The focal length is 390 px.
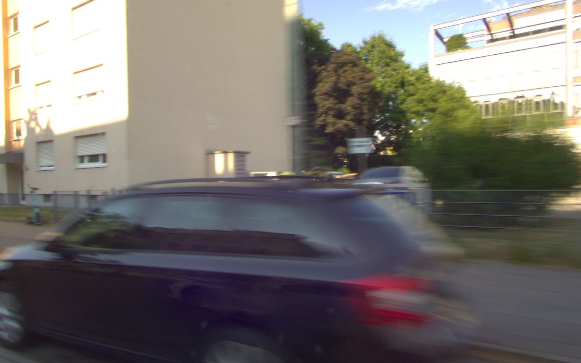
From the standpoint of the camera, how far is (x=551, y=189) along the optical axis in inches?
318

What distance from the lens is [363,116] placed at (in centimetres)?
2560

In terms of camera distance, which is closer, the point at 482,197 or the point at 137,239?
the point at 137,239

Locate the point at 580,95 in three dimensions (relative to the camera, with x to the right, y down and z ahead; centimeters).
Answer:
(2640, -761, 3820)

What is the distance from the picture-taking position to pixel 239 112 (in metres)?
21.0

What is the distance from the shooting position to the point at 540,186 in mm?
7797

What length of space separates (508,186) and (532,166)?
0.54 metres

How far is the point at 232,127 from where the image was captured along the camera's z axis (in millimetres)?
20507

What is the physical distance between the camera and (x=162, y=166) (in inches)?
650

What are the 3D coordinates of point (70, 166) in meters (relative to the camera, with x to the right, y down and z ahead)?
(-10.05, -0.67, 17.32)

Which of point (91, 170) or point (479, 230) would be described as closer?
point (479, 230)

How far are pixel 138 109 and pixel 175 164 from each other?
2831 mm

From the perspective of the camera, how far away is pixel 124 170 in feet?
50.0

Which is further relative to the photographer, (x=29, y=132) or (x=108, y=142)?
(x=29, y=132)

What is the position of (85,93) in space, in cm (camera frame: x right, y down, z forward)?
(-905, -372, 1677)

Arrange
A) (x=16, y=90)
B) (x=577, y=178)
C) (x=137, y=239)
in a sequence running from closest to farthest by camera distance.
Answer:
(x=137, y=239)
(x=577, y=178)
(x=16, y=90)

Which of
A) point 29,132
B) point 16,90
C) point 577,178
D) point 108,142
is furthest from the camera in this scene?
point 16,90

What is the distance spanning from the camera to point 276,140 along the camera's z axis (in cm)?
2402

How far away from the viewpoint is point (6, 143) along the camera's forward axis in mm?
20687

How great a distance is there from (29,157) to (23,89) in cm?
378

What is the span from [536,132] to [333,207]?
742cm

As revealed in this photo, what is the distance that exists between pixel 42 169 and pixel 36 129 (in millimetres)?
1931

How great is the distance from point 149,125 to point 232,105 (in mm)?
5570
